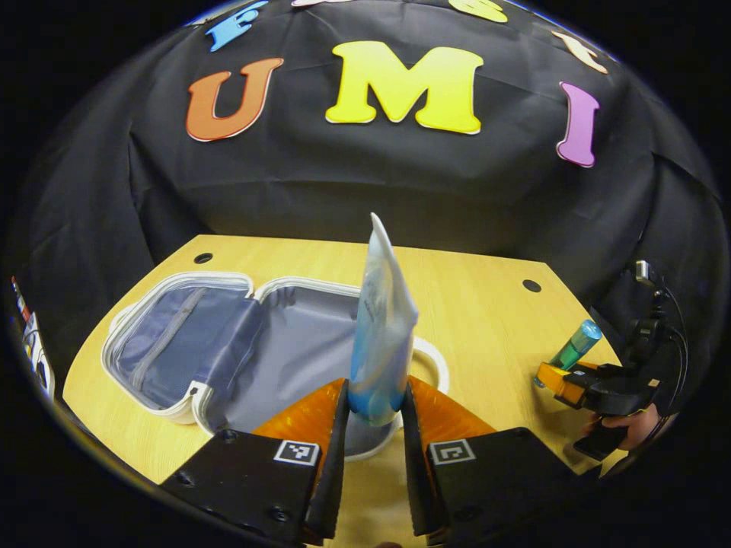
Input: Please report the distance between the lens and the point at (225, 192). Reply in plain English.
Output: Estimated at 0.543 metres.
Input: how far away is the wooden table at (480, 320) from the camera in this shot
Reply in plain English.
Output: I'd say 0.391 metres.
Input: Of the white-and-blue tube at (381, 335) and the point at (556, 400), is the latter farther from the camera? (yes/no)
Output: yes
